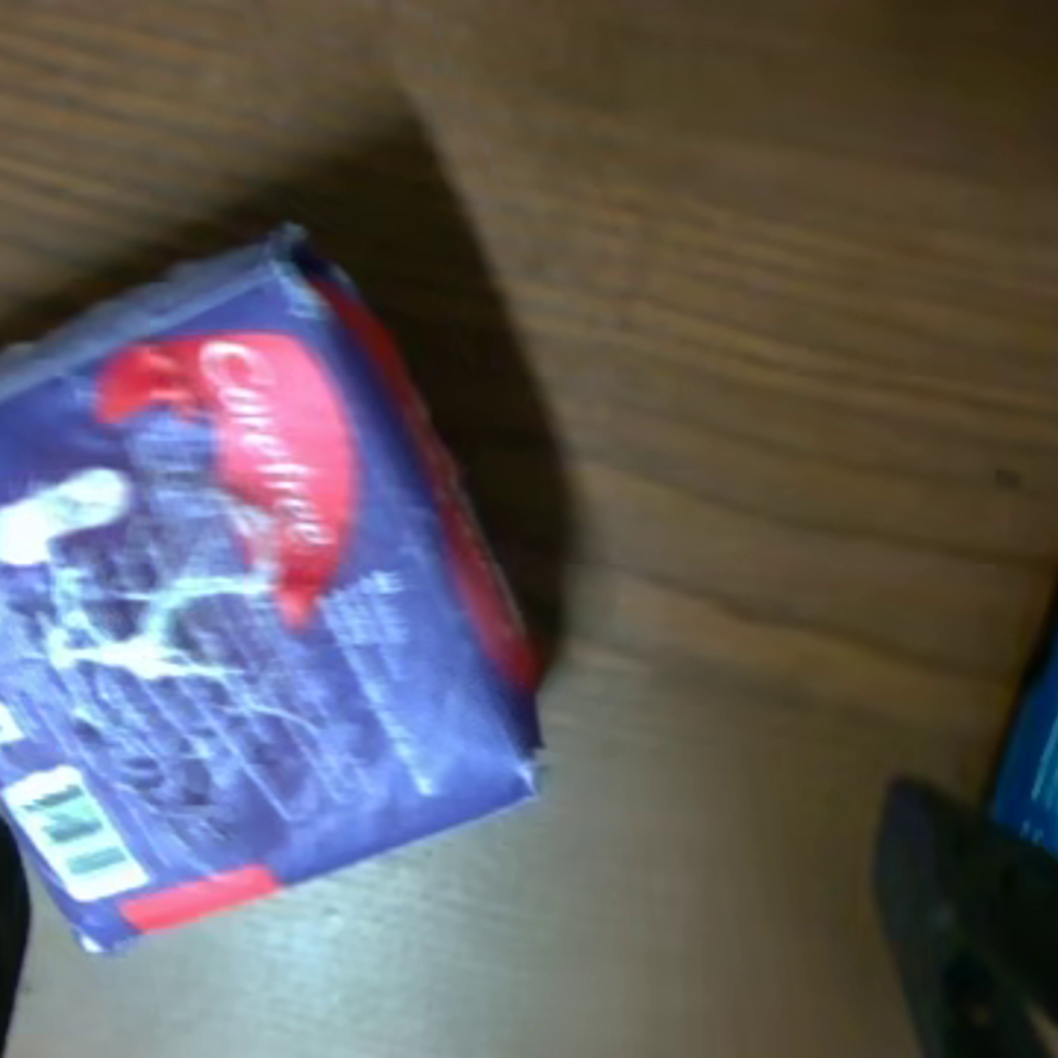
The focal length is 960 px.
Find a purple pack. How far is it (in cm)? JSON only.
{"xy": [142, 530], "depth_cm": 17.9}
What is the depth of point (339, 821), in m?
0.199
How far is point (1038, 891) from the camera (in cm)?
7.1
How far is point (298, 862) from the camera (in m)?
0.204
